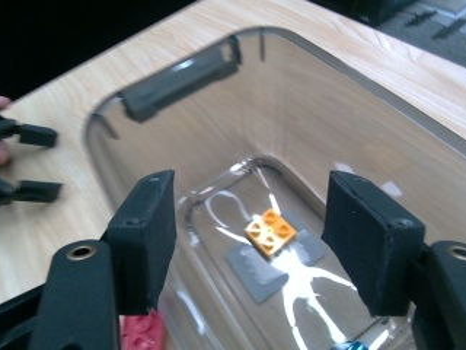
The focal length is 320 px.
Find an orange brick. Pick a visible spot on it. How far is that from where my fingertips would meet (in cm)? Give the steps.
Where the fingertips would meet: at (249, 193), depth ≈ 11.2 cm
Orange brick: at (270, 232), depth ≈ 26.9 cm
Forward = object depth − fingertip depth = 26.9 − 11.2 = 15.7 cm
Right of the fingertips ≈ 3.0 cm
Down from the fingertips ≈ 4.2 cm
Straight-line distance = √(forward² + right² + down²) = √(15.7² + 3.0² + 4.2²) = 16.5 cm
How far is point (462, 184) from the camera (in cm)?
16.4
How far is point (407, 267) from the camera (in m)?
0.07
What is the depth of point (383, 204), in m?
0.08
